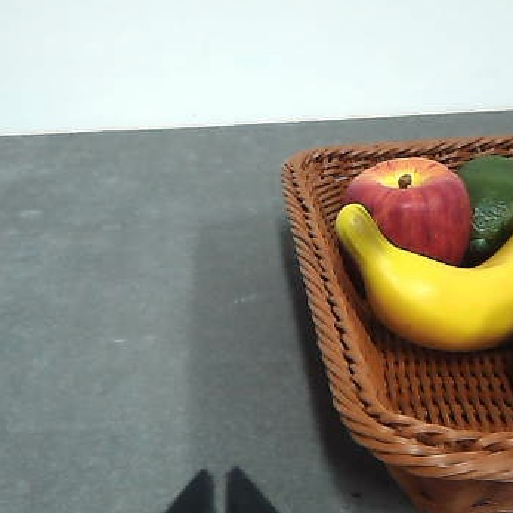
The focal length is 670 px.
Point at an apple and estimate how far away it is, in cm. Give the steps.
Position in the image: (414, 197)
Edge pixels: (350, 181), (471, 222)
Size in pixels = √((471 − 350)² + (222 − 181)²) = 128 px
Physical size ≈ 6.5 cm
Depth = focal length × physical size ÷ size in pixels = 670 × 6.5 ÷ 128 = 34.0 cm
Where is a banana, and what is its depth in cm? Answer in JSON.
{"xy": [448, 308], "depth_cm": 29.8}
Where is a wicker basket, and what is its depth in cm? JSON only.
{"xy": [461, 441], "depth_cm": 20.5}
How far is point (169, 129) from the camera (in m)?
0.705
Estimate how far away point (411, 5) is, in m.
0.647
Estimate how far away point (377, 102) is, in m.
0.699
